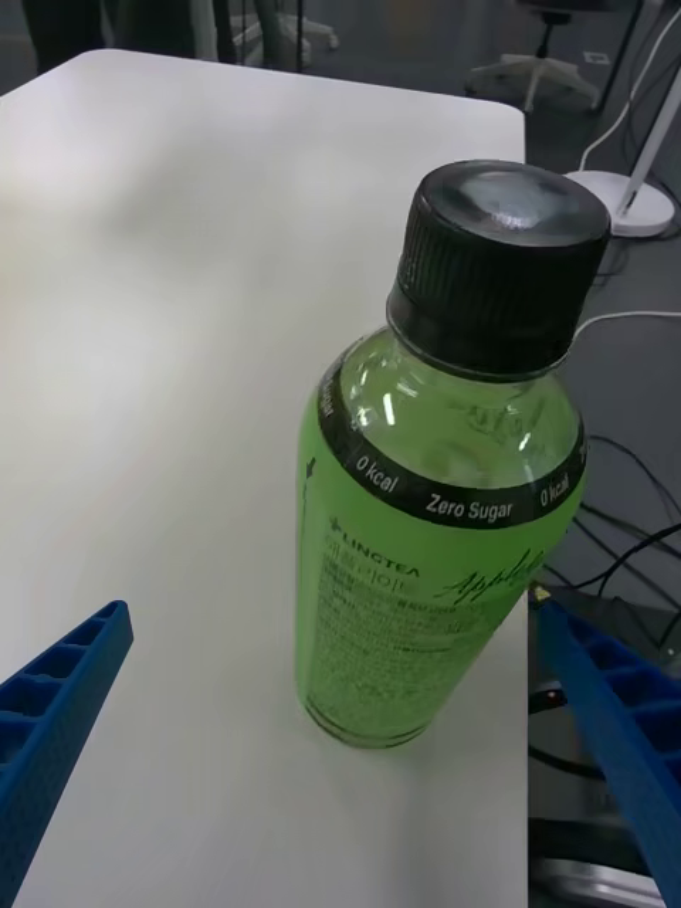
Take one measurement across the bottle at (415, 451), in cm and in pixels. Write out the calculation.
Actual size ≈ 5.7 cm
Edges: (299, 440), (583, 469)
Size in the image = √((583 − 299)² + (469 − 440)²) = 285 px
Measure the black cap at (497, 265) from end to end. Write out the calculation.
Actual size ≈ 3.4 cm
Edges: (466, 374), (526, 167)
Size in the image = √((526 − 466)² + (374 − 167)²) = 216 px
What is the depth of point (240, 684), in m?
0.236
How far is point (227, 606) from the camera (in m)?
0.259
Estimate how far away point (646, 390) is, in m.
1.499
